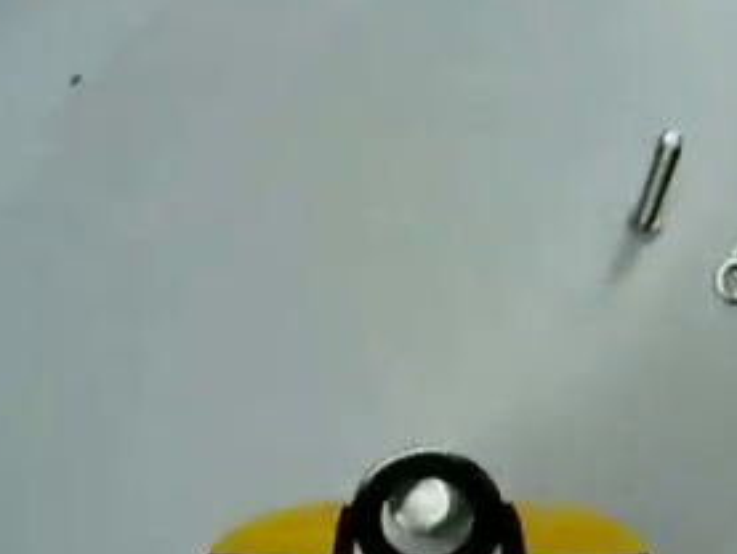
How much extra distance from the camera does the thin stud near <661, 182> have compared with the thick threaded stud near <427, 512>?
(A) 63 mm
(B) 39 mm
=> A
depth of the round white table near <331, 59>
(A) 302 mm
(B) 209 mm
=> A
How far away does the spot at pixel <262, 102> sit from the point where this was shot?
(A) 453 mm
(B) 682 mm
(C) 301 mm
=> C
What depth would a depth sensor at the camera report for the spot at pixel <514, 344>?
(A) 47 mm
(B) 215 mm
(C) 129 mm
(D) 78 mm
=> B
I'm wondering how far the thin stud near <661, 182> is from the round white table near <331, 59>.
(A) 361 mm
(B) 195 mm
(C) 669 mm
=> B
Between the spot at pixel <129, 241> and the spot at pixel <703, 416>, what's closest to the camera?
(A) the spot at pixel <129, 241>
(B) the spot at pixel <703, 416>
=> B
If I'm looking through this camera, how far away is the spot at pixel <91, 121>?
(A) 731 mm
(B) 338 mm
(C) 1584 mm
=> B
